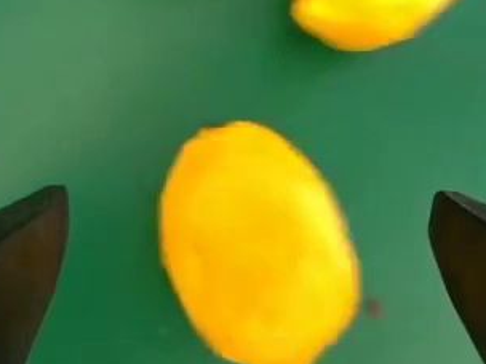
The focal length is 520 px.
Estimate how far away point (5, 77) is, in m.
0.161
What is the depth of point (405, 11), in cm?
16.1
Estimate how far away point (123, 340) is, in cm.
15.7
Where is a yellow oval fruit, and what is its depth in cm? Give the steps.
Position in the image: (259, 262)
Edge pixels: (199, 132), (313, 360)
Size in pixels = √((313 - 199)² + (360 - 132)²) = 255 px
Physical size ≈ 6.7 cm
Distance from the camera = focal length · physical size / size in pixels = 520 · 6.7 / 255 = 13.7 cm
